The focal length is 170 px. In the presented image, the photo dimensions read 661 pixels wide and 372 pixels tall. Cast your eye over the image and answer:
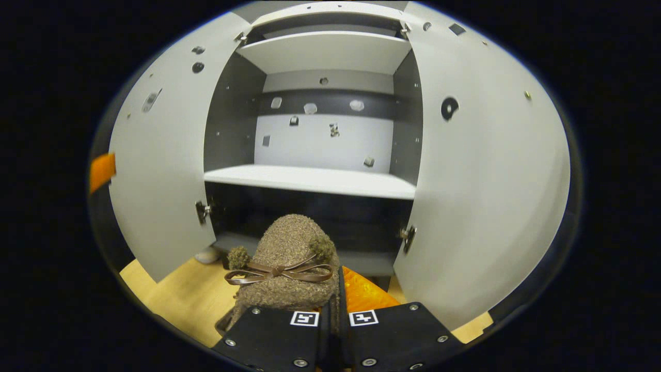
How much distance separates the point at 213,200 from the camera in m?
0.369

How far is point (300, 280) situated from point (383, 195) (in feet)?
0.799

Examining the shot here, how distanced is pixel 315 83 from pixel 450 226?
0.658 m

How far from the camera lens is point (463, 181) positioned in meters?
0.148

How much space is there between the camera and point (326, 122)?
0.555 meters

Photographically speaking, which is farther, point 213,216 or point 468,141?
point 213,216

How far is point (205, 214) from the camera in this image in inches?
13.11

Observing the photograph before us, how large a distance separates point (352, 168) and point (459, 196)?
44.9 cm

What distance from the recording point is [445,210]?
0.182 meters

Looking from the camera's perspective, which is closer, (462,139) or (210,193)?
(462,139)

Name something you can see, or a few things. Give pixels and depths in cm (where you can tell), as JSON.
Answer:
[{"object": "open doors", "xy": [160, 170]}, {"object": "white shelf", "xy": [310, 180]}, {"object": "bow", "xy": [278, 270], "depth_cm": 9.8}]

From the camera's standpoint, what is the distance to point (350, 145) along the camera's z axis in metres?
0.568

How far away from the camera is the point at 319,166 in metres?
0.597

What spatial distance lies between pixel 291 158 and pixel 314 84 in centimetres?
34.8

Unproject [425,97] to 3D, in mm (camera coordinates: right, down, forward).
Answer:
(171, -191, 220)

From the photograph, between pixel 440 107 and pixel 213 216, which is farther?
pixel 213 216

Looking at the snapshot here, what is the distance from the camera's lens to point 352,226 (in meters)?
0.560

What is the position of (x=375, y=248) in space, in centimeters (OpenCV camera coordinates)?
(12.2, 18.6, 42.5)
